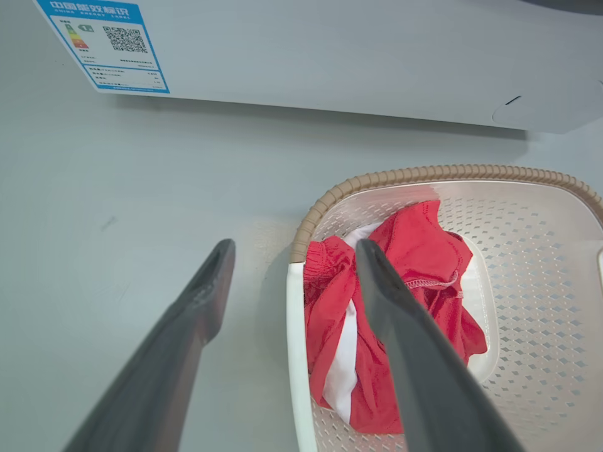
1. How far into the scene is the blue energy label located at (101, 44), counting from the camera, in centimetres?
The estimated depth of the blue energy label located at (101, 44) from the camera is 22.6 cm.
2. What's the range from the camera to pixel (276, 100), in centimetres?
The distance from the camera to pixel (276, 100) is 31.3 cm.
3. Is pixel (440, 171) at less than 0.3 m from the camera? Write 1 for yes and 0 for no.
1
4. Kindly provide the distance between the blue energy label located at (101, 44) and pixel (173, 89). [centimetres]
Straight-line distance, the blue energy label located at (101, 44) to pixel (173, 89): 7.1 cm.
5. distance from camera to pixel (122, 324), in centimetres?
The camera sees pixel (122, 324) at a depth of 28.6 cm.
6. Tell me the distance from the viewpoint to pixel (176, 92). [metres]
Measured from the camera, pixel (176, 92) is 0.294 m away.
